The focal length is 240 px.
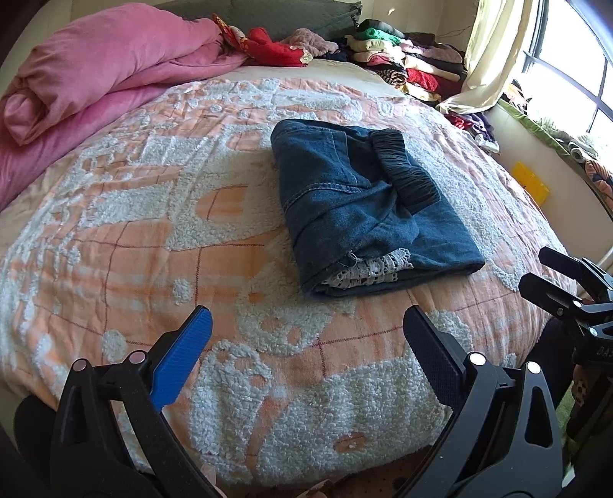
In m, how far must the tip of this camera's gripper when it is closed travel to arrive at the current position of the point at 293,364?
0.042

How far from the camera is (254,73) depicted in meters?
0.679

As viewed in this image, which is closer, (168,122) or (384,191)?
(384,191)

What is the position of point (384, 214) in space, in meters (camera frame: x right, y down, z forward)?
(0.055, -0.021, 0.158)

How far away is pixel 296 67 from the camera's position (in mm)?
865

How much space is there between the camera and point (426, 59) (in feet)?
3.934

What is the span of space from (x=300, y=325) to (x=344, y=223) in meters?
0.073

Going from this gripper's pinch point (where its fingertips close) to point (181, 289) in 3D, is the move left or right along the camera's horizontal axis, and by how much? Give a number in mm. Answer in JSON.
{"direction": "left", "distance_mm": 86}

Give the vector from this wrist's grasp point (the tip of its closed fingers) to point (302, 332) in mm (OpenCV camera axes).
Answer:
(-2, 23, 18)

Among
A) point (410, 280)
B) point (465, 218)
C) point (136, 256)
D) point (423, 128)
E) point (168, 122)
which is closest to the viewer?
point (136, 256)

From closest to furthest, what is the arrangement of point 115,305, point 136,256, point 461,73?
point 115,305 < point 136,256 < point 461,73

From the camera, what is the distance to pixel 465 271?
0.639 ft

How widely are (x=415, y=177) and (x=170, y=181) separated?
236mm

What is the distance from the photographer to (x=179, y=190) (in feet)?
0.681

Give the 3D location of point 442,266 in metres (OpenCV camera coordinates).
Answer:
(0.112, 0.018, 0.169)

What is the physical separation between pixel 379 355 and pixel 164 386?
136 mm

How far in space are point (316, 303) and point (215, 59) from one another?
3.318ft

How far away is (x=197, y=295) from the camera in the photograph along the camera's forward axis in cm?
14.6

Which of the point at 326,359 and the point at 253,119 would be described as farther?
the point at 253,119

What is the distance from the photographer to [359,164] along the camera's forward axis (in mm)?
198

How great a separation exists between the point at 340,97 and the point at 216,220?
51.6 centimetres

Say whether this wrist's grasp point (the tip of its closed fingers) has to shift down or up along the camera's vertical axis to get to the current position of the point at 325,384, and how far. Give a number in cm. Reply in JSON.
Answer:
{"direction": "down", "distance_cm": 5.5}

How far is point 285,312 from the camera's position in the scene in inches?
6.03

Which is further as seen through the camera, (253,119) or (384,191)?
(253,119)

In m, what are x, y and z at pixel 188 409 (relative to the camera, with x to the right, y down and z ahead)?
(-0.073, 0.103, 0.107)

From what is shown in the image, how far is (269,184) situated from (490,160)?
1.960ft

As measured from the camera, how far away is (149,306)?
134mm
